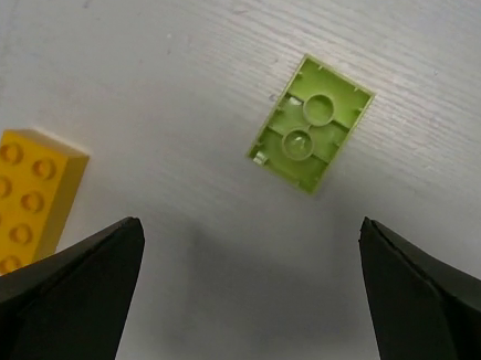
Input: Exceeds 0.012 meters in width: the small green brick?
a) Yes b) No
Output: a
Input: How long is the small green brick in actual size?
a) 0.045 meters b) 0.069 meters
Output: a
